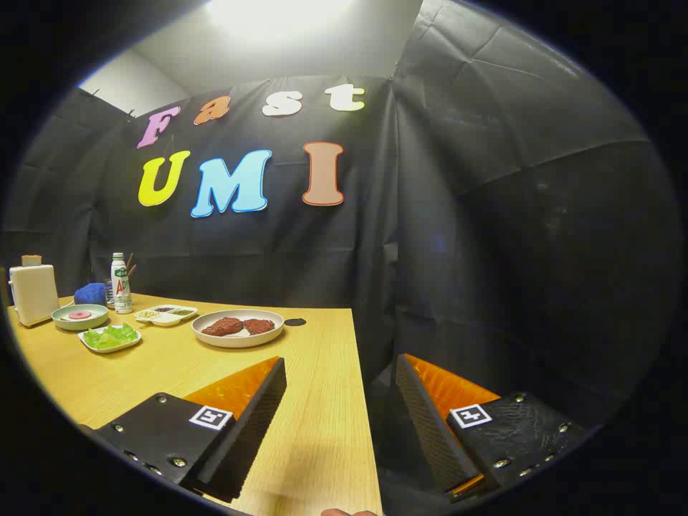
**Please report the distance between the lens and pixel x=299, y=142. Measure in millimetres.**
681 millimetres

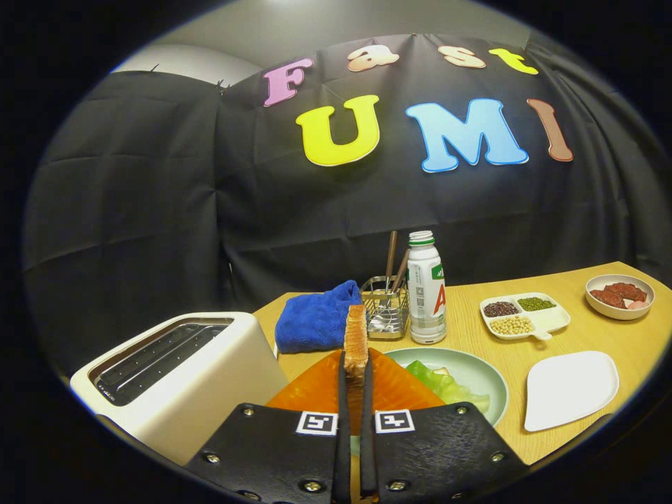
**Please report the distance between the lens and pixel x=309, y=229. Measure in millimetres.**
814 millimetres

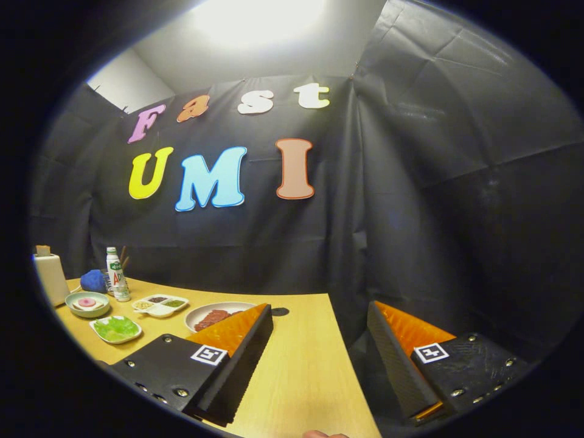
**Please report the distance between the lens and pixel x=429, y=269. Measure in millimetres.**
479 millimetres

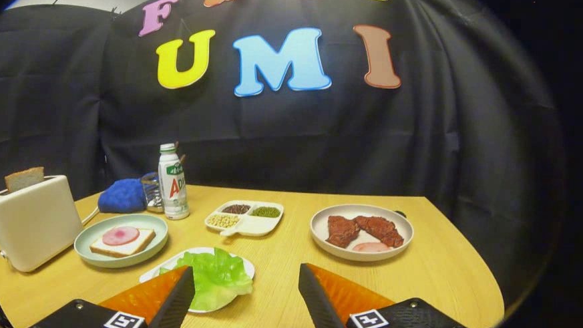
**Please report the distance between the lens and pixel x=119, y=232. Measure in millimetres.**
328 millimetres

